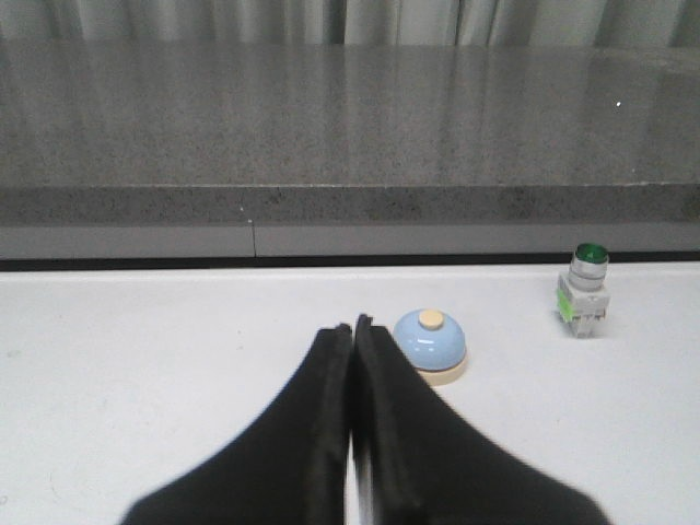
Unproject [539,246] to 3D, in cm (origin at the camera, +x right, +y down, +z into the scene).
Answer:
(19.5, 0.9, 55.7)

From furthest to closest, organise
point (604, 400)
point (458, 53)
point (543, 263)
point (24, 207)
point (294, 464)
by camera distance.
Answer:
point (458, 53) → point (543, 263) → point (24, 207) → point (604, 400) → point (294, 464)

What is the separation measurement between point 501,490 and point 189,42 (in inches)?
43.89

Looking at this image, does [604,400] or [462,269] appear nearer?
[604,400]

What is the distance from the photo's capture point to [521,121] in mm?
659

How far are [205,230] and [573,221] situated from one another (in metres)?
0.36

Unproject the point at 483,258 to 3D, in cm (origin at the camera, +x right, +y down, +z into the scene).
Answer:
(14.0, 2.2, 56.6)

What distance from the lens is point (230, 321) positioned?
0.48 metres

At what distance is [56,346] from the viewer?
44.7 centimetres

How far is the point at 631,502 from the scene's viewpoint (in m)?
0.34

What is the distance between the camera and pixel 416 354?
41.4 centimetres

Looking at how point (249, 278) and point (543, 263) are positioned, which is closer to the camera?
point (249, 278)

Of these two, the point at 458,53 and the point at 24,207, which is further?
the point at 458,53

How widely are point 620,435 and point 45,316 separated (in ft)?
1.56

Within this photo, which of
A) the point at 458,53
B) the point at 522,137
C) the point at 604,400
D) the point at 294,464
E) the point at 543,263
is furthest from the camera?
the point at 458,53

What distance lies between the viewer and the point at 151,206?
50.2 cm

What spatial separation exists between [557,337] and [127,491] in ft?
1.15

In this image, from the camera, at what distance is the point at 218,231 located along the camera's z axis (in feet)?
1.74

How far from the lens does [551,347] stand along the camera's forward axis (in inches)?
18.00

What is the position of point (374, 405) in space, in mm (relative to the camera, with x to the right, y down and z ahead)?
(4, 27, 86)

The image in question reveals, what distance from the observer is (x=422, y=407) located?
0.08 meters

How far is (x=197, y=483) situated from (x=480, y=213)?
48.4 centimetres

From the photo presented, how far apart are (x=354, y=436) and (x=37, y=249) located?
0.53 m
